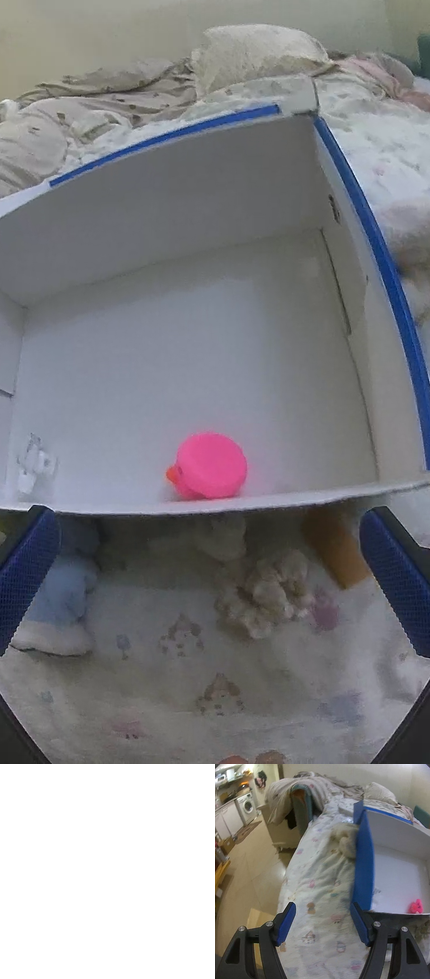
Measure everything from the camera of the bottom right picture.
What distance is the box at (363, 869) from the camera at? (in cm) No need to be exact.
about 19 centimetres
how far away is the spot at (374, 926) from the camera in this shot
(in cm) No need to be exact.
about 7 centimetres
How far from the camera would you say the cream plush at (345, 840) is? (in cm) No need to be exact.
about 30 centimetres
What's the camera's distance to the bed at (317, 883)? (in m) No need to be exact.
about 0.27 metres
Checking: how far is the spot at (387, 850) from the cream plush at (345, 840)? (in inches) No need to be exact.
about 6 inches
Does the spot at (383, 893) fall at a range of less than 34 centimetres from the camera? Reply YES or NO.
YES
